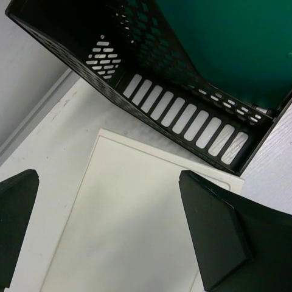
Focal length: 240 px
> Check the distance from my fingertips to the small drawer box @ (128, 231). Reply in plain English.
Straight-line range from the fingertips to the small drawer box @ (128, 231): 14.1 centimetres.
